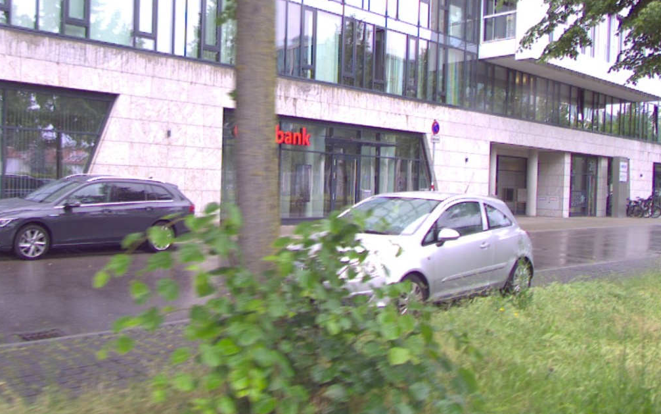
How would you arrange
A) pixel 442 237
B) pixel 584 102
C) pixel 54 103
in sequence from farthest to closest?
pixel 584 102 → pixel 54 103 → pixel 442 237

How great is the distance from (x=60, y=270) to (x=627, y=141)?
3814 centimetres

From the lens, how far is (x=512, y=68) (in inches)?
1253

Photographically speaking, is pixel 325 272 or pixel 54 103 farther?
pixel 54 103

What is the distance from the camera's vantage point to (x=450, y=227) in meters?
7.65

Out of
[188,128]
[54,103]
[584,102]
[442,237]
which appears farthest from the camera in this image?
[584,102]

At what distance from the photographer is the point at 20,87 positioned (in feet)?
49.1

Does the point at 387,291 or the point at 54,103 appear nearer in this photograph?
the point at 387,291

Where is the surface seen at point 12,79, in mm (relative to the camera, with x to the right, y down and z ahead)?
(-7594, -2901, 14726)

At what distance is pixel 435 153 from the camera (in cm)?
2716

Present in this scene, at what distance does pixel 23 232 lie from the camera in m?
10.9

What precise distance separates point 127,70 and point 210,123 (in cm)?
302

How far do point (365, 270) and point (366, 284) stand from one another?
15cm

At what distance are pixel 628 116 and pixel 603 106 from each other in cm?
276

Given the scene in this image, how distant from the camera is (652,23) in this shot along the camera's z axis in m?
11.2

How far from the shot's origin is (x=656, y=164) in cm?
4462

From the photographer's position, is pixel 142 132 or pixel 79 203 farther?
pixel 142 132

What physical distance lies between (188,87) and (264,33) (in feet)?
51.1

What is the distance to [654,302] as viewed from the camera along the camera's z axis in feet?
22.9

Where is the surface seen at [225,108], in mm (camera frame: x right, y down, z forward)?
(-3203, -2851, 19528)

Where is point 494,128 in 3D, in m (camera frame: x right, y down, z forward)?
(7.23, -3.38, 30.32)

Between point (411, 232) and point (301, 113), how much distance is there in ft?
47.2

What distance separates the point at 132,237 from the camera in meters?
2.87
